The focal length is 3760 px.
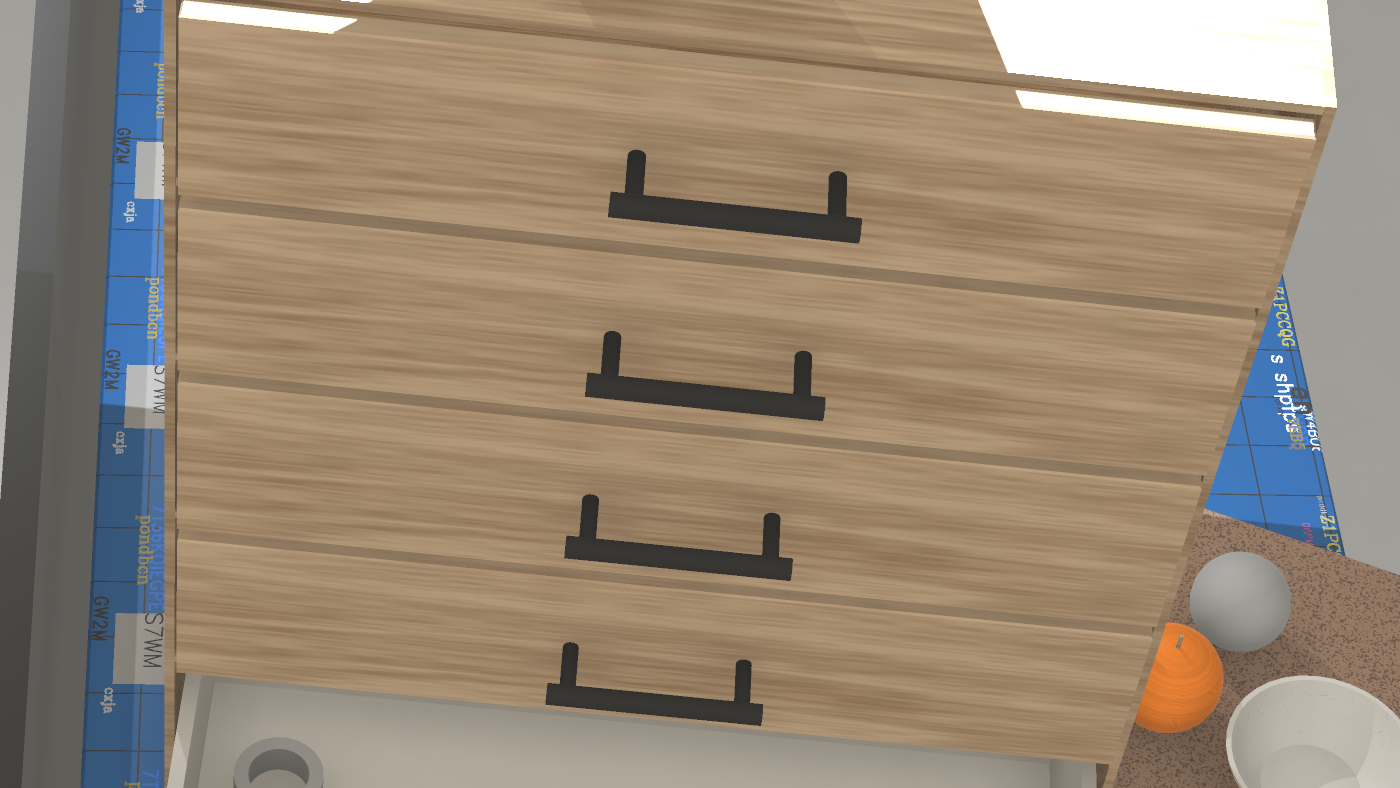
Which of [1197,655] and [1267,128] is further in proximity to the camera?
[1197,655]

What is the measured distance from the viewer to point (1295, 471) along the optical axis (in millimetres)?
2230

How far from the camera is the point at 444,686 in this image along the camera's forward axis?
1895 millimetres

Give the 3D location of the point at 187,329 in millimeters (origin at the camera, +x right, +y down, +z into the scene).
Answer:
(-231, -29, 1699)

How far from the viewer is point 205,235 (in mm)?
1652

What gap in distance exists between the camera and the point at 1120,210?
161.5 cm

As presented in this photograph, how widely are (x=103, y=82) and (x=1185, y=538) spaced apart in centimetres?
120.1

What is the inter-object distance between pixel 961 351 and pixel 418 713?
0.481 metres

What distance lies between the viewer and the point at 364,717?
2031 millimetres

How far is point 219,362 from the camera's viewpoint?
171.5 cm

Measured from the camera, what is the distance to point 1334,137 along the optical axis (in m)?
3.362

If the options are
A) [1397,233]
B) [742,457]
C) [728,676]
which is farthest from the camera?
[1397,233]

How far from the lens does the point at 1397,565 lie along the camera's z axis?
304.4 cm

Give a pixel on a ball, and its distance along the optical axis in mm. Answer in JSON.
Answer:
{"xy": [1240, 601], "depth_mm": 2094}

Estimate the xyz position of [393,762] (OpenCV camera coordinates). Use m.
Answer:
(-0.164, 0.197, 2.014)

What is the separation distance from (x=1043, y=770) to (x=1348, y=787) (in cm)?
17.2

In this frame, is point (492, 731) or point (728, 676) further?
point (492, 731)

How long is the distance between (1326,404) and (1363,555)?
6.32 inches
